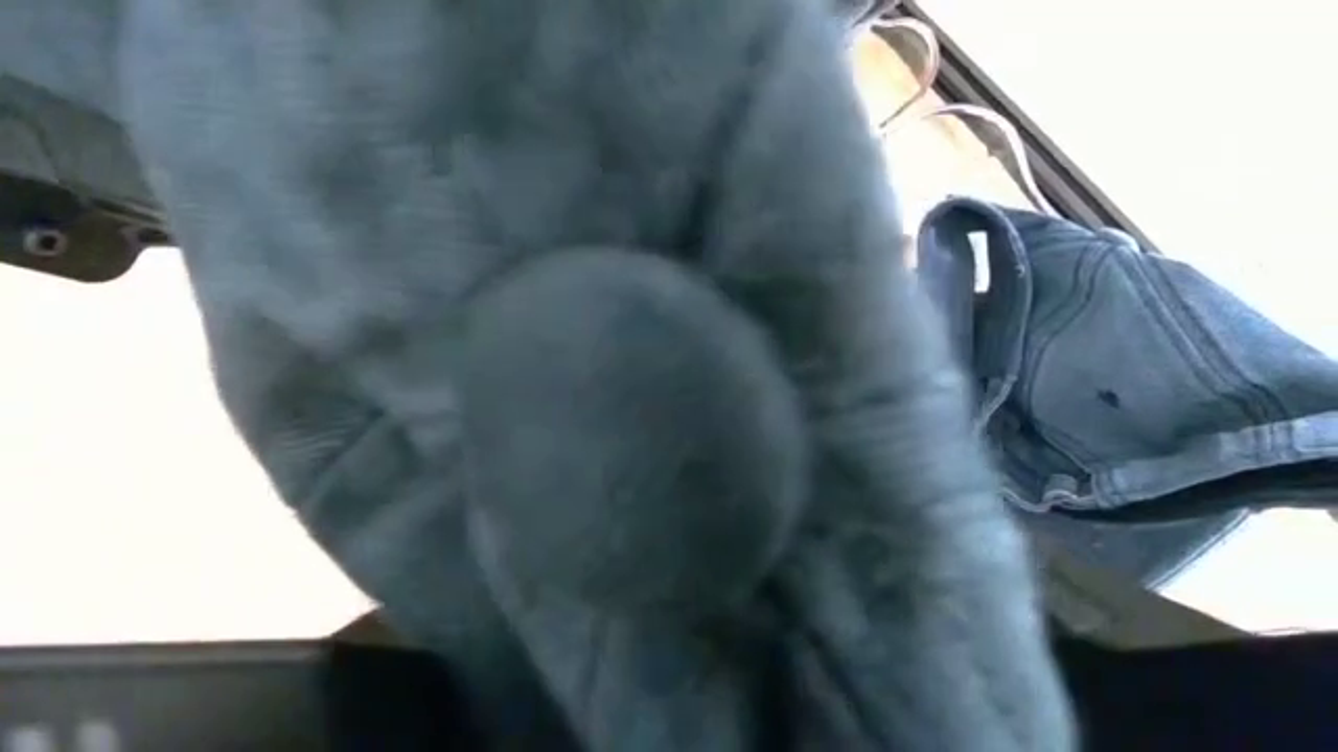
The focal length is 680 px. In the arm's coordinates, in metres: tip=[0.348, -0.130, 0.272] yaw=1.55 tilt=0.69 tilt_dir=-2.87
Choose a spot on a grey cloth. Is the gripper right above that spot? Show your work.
Grey cloth: pixel (1159, 418)
Where the gripper would land: (745, 493)
Gap right in the picture ≈ 0.144 m
Gap up in the picture ≈ 0.049 m
Picture right, in the arm's axes = (cos(yaw), sin(yaw)) = (cos(1.55), sin(1.55)) = (0.021, 1.000)
Picture up, in the arm's axes = (-sin(yaw), cos(yaw)) = (-1.000, 0.021)
Move = gap right * picture right + gap up * picture up = 0.144 * (0.021, 1.000) + 0.049 * (-1.000, 0.021) = (-0.046, 0.145) m
Target = tip + move = (0.348, -0.130) + (-0.046, 0.145) = (0.302, 0.015) m
Length of the move = sqrt((-0.046)^2 + 0.145^2) = 0.152 m
Lined up (within 0.02 m)? 0.152 >= 0.02, so no
